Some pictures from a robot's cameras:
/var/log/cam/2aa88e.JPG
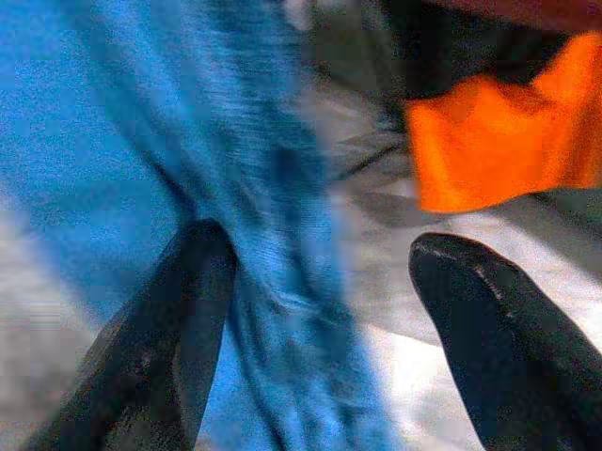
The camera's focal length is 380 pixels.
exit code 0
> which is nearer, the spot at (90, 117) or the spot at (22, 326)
the spot at (90, 117)
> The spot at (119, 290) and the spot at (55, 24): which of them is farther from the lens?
the spot at (119, 290)
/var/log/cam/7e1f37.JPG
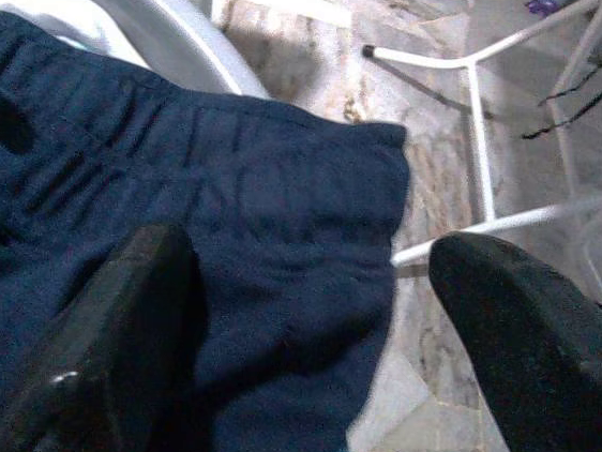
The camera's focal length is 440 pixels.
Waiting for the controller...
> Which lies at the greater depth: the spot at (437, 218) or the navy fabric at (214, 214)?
the spot at (437, 218)
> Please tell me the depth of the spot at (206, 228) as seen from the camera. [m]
0.113 m
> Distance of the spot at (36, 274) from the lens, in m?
0.095 m
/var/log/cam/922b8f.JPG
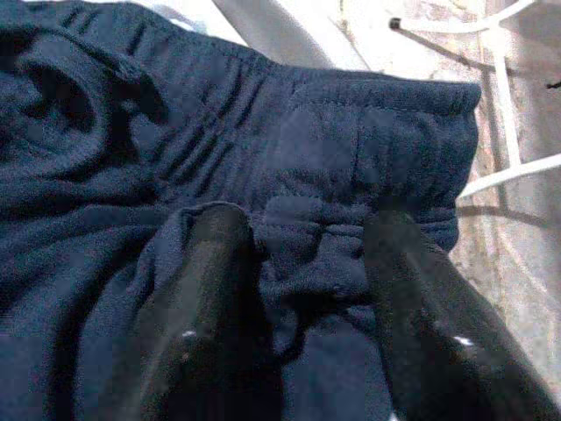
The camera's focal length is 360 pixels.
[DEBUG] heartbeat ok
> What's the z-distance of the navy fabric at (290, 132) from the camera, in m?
0.100 m
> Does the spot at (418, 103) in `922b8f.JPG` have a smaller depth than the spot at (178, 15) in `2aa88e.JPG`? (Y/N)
N
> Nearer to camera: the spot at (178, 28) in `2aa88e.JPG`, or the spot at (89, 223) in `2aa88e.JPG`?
the spot at (178, 28) in `2aa88e.JPG`
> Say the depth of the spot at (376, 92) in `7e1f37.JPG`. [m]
1.008 m
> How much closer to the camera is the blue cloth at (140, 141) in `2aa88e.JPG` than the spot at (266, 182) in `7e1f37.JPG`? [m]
0.033 m
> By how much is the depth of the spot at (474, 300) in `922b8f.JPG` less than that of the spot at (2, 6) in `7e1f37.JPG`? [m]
0.097 m
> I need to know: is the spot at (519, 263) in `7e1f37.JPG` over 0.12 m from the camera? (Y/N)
N
